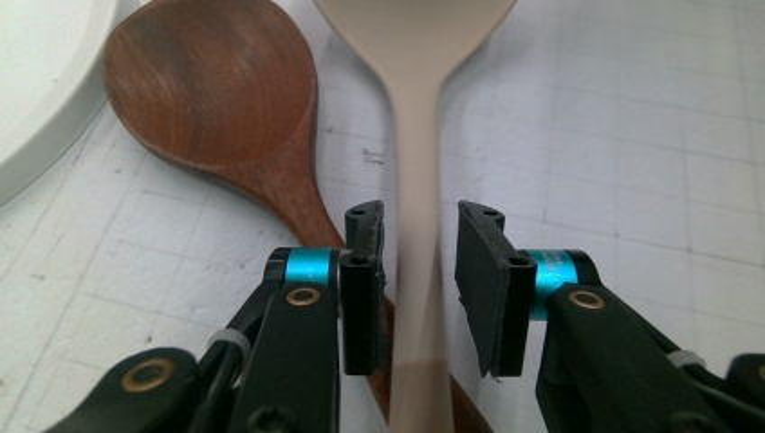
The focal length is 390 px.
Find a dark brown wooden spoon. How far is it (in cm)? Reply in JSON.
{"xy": [211, 69], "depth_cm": 15.1}
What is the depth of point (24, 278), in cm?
13.2
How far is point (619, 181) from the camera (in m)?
0.141
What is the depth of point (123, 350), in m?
0.123
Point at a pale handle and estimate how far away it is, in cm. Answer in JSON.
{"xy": [421, 396], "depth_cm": 8.6}
